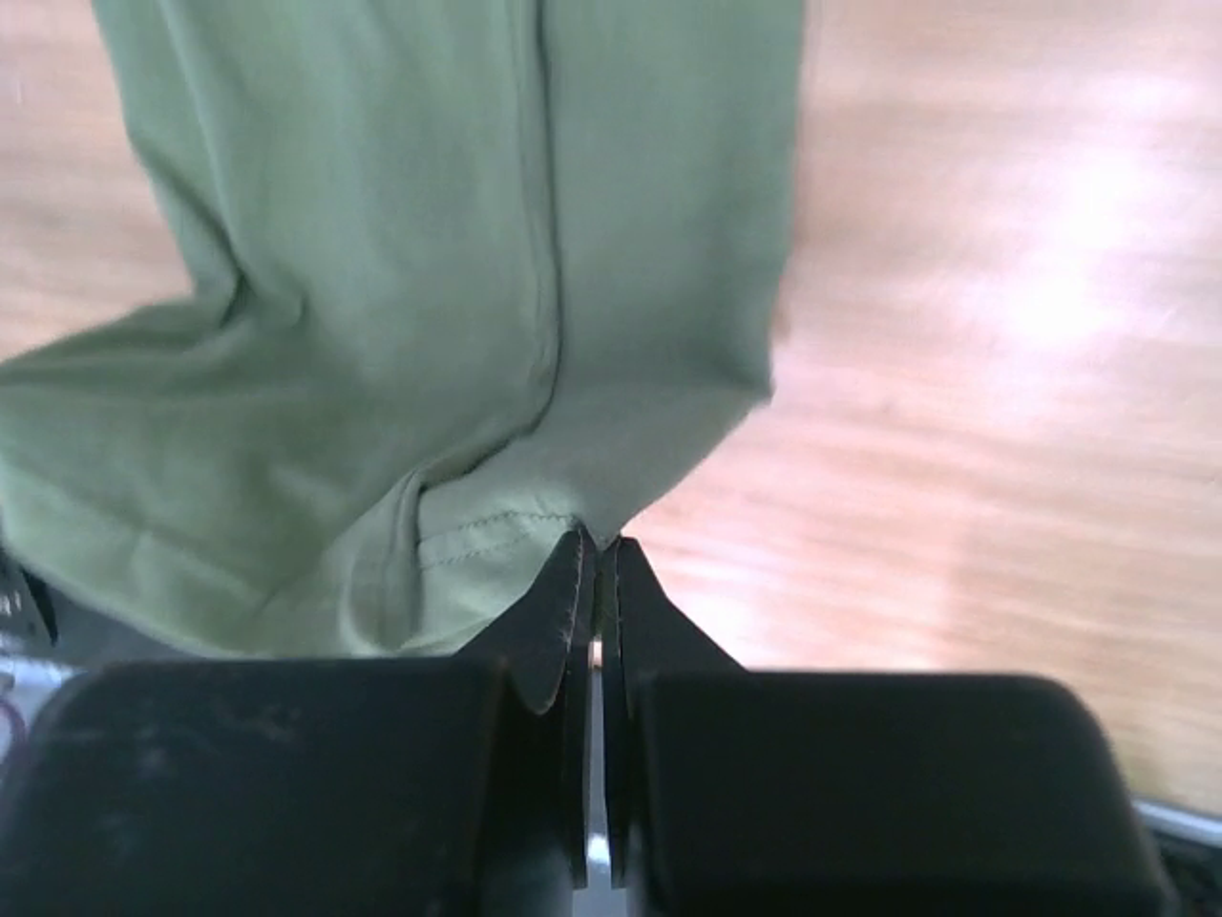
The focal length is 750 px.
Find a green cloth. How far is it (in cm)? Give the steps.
Position in the image: (482, 230)
Opposite edges: (100, 327), (768, 327)
Span in the image = 768 - 100 = 668 px
True span: about 21.5 cm
Distance = focal length * true span / span in the image = 750 * 21.5 / 668 = 24.1 cm
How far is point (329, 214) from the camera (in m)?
0.231
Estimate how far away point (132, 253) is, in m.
0.268
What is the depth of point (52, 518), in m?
0.206
